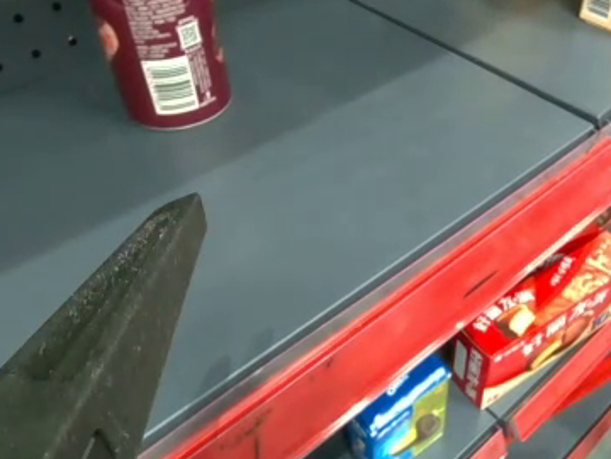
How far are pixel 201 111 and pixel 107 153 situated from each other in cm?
5.9

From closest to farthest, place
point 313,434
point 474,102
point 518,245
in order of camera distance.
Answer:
point 313,434 → point 518,245 → point 474,102

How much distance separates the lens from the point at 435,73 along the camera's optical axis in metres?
0.380

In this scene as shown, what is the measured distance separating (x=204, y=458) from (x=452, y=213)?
16.4 cm

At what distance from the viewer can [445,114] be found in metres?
0.347

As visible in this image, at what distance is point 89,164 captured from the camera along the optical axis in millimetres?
341

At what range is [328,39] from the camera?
422 millimetres

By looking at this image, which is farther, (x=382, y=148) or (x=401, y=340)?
(x=382, y=148)

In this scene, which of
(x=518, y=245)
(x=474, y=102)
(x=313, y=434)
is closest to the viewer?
(x=313, y=434)

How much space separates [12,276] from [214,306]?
101mm

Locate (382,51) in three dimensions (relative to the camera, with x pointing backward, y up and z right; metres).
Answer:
(-0.405, 0.126, 0.055)

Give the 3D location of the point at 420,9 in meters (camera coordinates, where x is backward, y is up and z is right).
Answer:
(-0.447, 0.173, 0.090)

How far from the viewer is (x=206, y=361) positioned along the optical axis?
0.239 metres

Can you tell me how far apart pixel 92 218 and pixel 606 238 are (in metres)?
0.590

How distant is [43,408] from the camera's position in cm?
7.8

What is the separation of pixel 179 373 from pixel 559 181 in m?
0.222

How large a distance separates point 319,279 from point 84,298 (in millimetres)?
174

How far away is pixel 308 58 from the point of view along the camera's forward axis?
0.406 metres

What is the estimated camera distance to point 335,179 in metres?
0.314

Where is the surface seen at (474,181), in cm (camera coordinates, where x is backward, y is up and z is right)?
(-30.3, 2.6, 9.2)

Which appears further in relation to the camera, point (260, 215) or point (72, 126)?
point (72, 126)

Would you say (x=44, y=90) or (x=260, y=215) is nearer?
(x=260, y=215)

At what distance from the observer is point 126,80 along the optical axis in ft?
1.110
